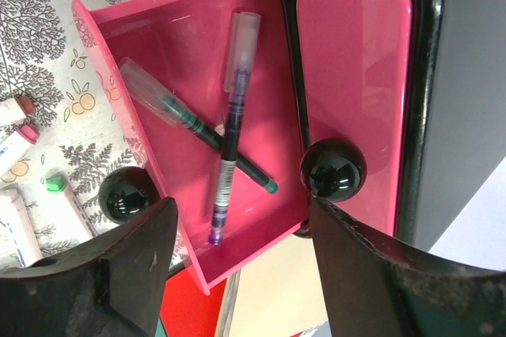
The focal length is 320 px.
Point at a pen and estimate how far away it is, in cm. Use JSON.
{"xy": [247, 22], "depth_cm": 16.6}
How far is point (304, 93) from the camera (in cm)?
15.4
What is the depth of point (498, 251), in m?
0.45
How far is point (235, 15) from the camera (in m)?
0.17
